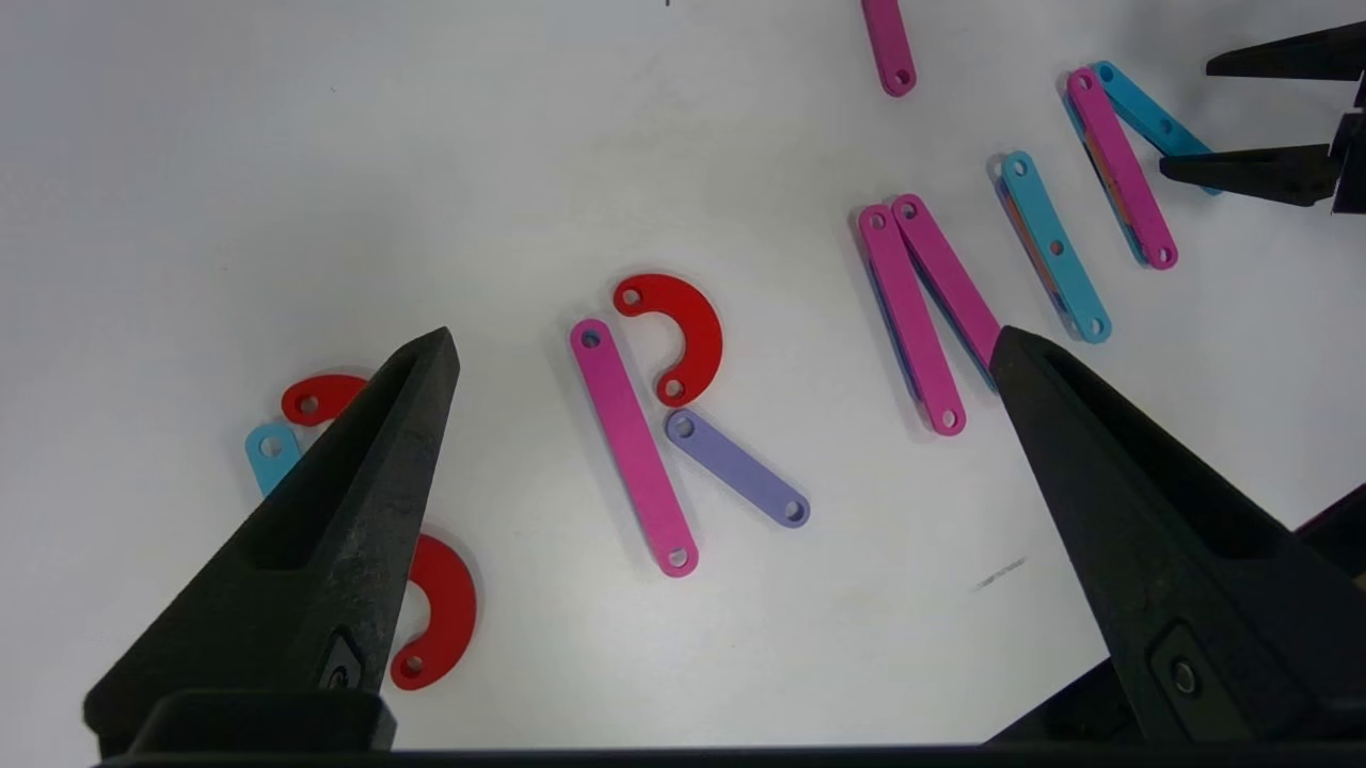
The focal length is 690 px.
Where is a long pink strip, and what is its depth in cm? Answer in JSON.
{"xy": [1131, 190], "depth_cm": 40.1}
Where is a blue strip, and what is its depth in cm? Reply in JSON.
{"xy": [1140, 113], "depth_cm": 41.1}
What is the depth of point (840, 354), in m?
0.369
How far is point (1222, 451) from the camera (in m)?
0.413
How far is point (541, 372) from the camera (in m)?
0.337
